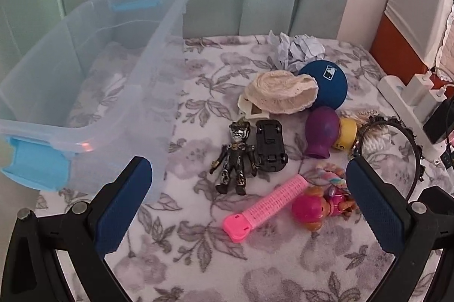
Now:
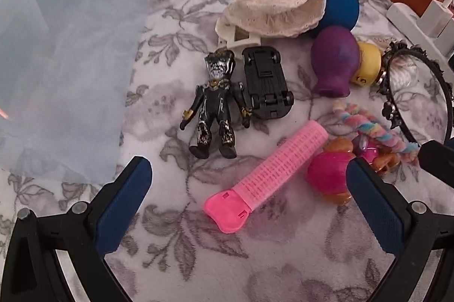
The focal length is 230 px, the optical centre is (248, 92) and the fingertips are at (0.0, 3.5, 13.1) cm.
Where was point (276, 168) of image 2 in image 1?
[270, 203]
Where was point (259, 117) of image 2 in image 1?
[263, 169]
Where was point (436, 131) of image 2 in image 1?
[403, 184]
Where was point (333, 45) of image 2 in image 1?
[320, 121]
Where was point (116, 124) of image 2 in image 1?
[161, 164]
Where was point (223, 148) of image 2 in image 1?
[237, 188]
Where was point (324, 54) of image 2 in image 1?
[314, 127]
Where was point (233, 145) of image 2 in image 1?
[244, 187]
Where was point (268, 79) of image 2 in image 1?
[271, 144]
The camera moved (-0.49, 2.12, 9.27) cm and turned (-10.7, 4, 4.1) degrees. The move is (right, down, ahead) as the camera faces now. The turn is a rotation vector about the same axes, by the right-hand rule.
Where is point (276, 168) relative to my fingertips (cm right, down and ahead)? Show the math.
Match in image 1: (270, 203)
Lens distortion: too large to triangulate
Depth ≈ 15.0 cm
Right of the camera ≈ 1.9 cm
Down from the camera ≈ 5.2 cm
Offset = (right, down, depth) - fingertips = (1.9, 5.2, 15.0) - (0.0, 3.5, 13.1) = (1.9, 1.7, 1.9) cm
If I closed now, would that point be between the fingertips? no
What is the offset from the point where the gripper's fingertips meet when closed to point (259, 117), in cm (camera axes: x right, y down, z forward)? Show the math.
Match in image 1: (263, 169)
Lens distortion: small
Without the rotation = (263, 169) rotated by (10.7, -4, -4.1) degrees = (250, 123)
Disparity in x = 250 - 259 = -9 px, too small to triangulate
Depth ≈ 18.6 cm
Right of the camera = (x - centre x) × depth / focal length = (259 - 248) × 18.6 / 230 = 0.9 cm
Down from the camera = (y - centre y) × depth / focal length = (117 - 92) × 18.6 / 230 = 2.0 cm
Offset = (right, down, depth) - fingertips = (0.9, 2.0, 18.6) - (0.0, 3.5, 13.1) = (0.9, -1.5, 5.5) cm
If I closed now, would that point be between the fingertips? no
